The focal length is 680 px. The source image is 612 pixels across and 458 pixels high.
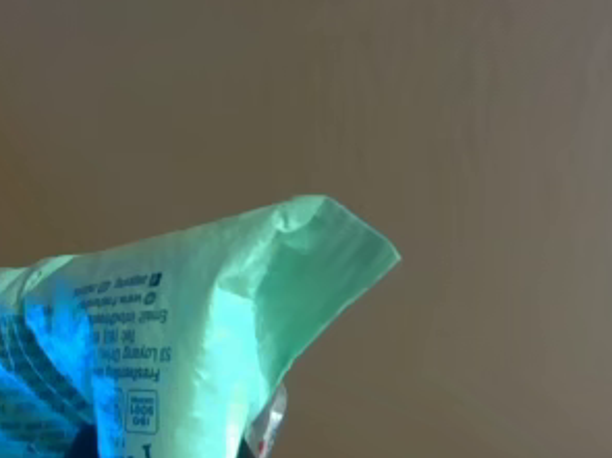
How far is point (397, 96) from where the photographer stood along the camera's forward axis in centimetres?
22.9

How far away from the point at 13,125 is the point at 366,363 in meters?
0.202

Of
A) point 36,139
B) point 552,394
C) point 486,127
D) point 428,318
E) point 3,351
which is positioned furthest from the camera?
point 552,394

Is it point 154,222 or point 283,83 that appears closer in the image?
point 283,83

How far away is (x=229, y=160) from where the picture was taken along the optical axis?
0.773ft

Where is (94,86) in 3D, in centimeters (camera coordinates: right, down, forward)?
(-6.6, -4.5, 20.3)

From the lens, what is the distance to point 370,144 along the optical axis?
0.242 m

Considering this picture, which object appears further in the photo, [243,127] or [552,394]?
[552,394]

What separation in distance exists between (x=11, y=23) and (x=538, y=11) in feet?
0.513

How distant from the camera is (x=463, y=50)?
8.71 inches

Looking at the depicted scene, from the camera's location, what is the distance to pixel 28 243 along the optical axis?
0.797 ft

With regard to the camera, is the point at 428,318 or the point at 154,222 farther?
the point at 428,318

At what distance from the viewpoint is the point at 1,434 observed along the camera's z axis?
0.354 ft

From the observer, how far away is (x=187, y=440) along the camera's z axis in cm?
7.9

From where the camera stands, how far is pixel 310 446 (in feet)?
1.231

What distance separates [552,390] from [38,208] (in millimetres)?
269

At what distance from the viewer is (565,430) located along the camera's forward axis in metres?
0.395

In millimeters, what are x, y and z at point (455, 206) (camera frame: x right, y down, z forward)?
(54, -9, 269)

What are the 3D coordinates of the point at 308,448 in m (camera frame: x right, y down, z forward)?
(0.000, 0.120, 0.377)

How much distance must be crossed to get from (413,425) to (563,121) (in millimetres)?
190

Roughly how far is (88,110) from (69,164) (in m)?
0.024

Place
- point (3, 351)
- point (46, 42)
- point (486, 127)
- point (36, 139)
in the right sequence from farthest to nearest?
point (486, 127) > point (36, 139) > point (46, 42) > point (3, 351)

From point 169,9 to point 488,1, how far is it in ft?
0.309
